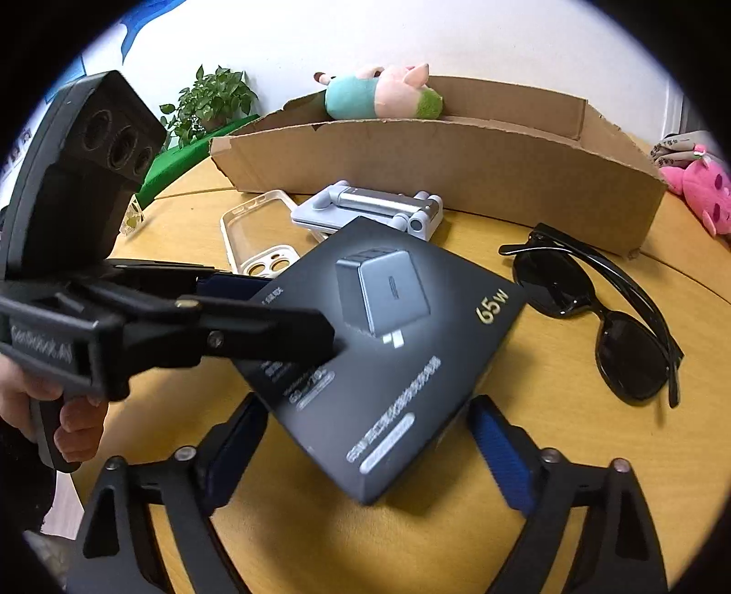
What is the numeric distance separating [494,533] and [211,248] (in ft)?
1.004

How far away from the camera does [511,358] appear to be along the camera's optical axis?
0.130 meters

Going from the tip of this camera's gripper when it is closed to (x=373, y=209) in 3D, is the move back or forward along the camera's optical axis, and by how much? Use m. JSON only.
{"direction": "forward", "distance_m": 0.060}

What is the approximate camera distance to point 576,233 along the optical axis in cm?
16.3

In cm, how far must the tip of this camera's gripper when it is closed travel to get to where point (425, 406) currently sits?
4.9

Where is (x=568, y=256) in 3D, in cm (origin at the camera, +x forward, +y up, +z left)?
(15.2, 4.1, -13.5)

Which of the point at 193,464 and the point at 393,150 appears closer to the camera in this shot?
the point at 193,464

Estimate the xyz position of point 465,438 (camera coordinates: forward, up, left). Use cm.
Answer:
(11.1, -5.3, -4.3)

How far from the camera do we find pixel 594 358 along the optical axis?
11.8 cm

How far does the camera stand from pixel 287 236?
227mm

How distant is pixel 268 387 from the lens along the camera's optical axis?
0.095 meters

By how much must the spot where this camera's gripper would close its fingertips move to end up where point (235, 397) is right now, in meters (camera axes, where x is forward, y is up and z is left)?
(0.012, -0.008, 0.075)

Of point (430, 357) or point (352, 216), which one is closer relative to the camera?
point (430, 357)

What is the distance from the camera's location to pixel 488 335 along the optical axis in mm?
95

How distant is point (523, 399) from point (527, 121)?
46.9 centimetres

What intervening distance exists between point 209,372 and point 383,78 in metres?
0.439

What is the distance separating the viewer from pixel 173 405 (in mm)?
143

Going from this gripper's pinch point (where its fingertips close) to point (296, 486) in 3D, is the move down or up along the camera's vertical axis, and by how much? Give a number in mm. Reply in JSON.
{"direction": "down", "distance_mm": 40}

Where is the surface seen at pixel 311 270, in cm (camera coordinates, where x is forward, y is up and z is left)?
(12.7, 2.1, 2.6)

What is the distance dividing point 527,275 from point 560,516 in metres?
0.143

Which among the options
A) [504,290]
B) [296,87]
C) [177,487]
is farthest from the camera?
[296,87]

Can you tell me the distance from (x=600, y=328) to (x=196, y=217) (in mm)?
433

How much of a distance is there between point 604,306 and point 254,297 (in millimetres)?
206

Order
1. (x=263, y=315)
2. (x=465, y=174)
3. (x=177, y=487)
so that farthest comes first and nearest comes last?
(x=465, y=174)
(x=263, y=315)
(x=177, y=487)

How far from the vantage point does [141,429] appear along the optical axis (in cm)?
13.3

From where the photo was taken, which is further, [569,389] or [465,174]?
[465,174]

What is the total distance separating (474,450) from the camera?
0.107 metres
